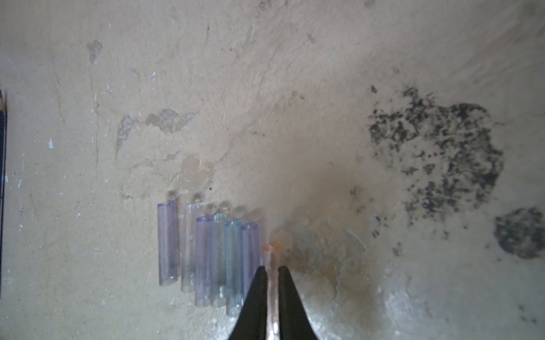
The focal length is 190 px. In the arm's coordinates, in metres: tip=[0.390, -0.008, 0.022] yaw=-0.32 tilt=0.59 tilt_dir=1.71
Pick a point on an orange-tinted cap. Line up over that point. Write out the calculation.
Orange-tinted cap: pixel (272, 255)
Spot straight below the gripper: (278, 268)
Offset right in the image ~ -0.002 m
Offset up in the image ~ 0.007 m
Image right, in the arm's axes = (cos(yaw), sin(yaw)) = (cos(-0.32), sin(-0.32)) = (0.949, -0.315)
Image up, in the arm's axes = (-sin(yaw), cos(yaw)) = (0.315, 0.949)
Move = offset right * image right + offset up * image up = -0.002 * (0.949, -0.315) + 0.007 * (0.315, 0.949) = (0.000, 0.007) m
Goal = tip + move = (0.390, -0.008) + (0.000, 0.007) = (0.390, -0.001) m
Distance to move = sqrt(0.000**2 + 0.007**2) = 0.007 m
Already lined up (within 0.02 m)? 0.007 < 0.02, so yes
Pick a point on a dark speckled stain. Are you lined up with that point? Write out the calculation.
Dark speckled stain: pixel (436, 152)
Spot straight below the gripper: (278, 268)
Offset right in the image ~ 0.075 m
Offset up in the image ~ 0.057 m
Image right, in the arm's axes = (cos(yaw), sin(yaw)) = (cos(-0.32), sin(-0.32)) = (0.949, -0.315)
Image up, in the arm's axes = (-sin(yaw), cos(yaw)) = (0.315, 0.949)
Move = offset right * image right + offset up * image up = 0.075 * (0.949, -0.315) + 0.057 * (0.315, 0.949) = (0.089, 0.030) m
Goal = tip + move = (0.390, -0.008) + (0.089, 0.030) = (0.479, 0.022) m
Distance to move = sqrt(0.089**2 + 0.030**2) = 0.094 m
Lined up (within 0.02 m)? 0.094 >= 0.02, so no
